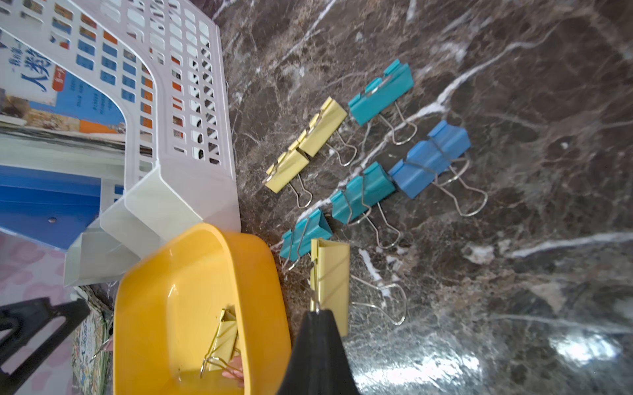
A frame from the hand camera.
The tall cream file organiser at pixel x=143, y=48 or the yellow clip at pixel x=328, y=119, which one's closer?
yellow clip
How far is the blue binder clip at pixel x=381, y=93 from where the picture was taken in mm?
177
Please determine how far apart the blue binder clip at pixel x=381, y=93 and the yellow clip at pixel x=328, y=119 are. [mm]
49
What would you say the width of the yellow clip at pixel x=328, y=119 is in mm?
23
